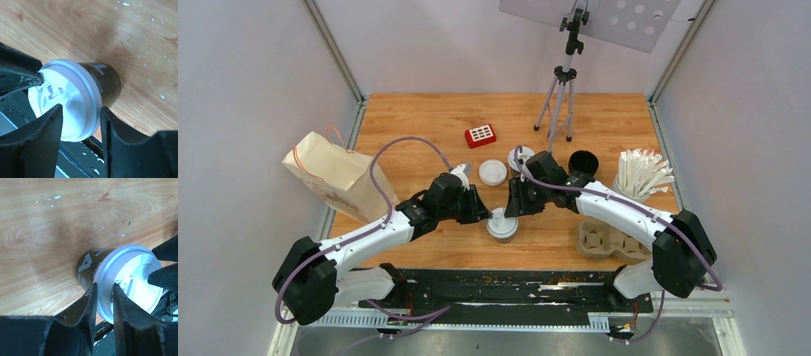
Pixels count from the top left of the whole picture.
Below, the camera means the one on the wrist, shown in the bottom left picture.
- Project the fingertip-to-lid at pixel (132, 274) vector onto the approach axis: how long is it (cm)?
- 1.3cm more.
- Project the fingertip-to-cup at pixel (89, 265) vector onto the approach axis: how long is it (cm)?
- 5.1cm more.
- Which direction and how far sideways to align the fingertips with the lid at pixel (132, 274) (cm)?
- Around 2.6cm to the right.
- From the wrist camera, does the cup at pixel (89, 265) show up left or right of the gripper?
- Looks like left.
